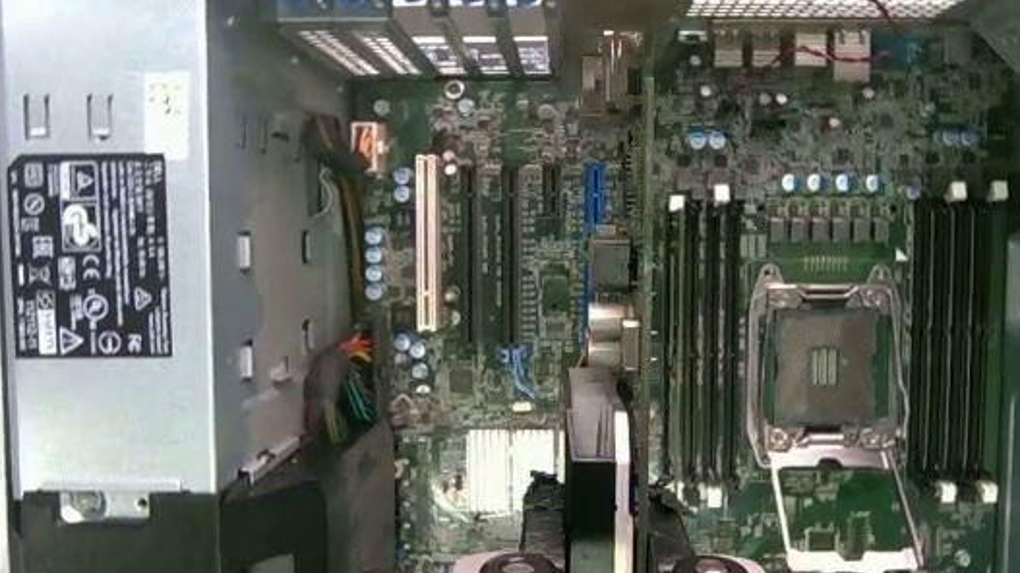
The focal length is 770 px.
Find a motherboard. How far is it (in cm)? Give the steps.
Pixel: (825, 196)
Edge pixels: (380, 322), (999, 322)
Size in the image = 999 − 380 = 619 px
Physical size ≈ 31.1 cm
Depth = focal length × physical size ÷ size in the image = 770 × 31.1 ÷ 619 = 38.7 cm
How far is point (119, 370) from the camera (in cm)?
24.0
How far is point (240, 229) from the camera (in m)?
0.26
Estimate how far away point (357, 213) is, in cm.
37.6
